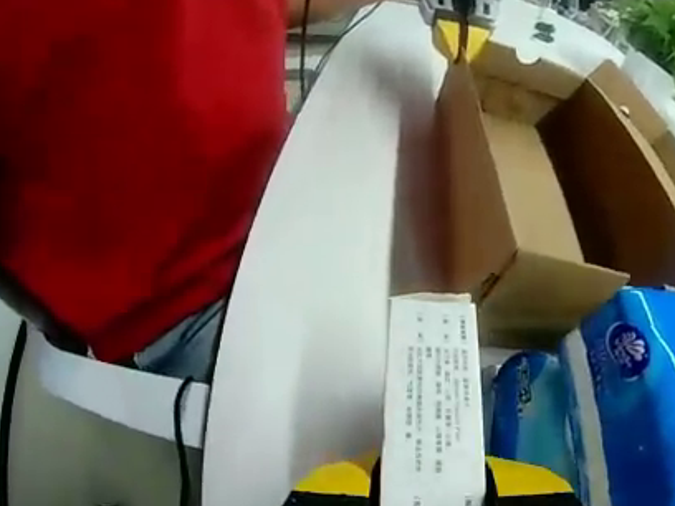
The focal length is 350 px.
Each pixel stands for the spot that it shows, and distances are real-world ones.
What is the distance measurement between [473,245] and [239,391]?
146 millimetres

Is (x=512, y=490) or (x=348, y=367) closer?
(x=512, y=490)

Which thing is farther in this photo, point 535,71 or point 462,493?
point 535,71

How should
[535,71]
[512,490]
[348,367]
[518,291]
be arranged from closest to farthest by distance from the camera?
[512,490], [518,291], [348,367], [535,71]

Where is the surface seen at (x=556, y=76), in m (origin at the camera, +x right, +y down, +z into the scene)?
(0.218, -0.204, 0.288)

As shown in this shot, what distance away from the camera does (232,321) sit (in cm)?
19.1

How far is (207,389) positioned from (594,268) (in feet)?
0.888

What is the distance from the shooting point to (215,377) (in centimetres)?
17.1

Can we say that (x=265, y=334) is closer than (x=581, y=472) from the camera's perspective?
No

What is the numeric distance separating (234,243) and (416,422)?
10.12 inches

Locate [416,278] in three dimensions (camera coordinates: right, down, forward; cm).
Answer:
(4.9, 1.6, 21.2)

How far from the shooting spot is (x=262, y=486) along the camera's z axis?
0.139m

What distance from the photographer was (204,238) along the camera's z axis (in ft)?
0.934

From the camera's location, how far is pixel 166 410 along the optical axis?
0.783ft

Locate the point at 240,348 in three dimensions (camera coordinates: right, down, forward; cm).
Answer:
(-5.5, 5.0, 18.2)

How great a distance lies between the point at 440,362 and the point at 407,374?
0.011 meters

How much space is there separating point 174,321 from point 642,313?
330 millimetres

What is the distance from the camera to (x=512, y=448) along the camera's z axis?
12.6 centimetres

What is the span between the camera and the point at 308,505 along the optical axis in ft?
0.224

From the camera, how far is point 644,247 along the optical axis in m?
0.183

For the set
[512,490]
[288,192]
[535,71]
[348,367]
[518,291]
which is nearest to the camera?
[512,490]

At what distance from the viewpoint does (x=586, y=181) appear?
26.5cm

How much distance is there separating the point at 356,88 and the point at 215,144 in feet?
0.581
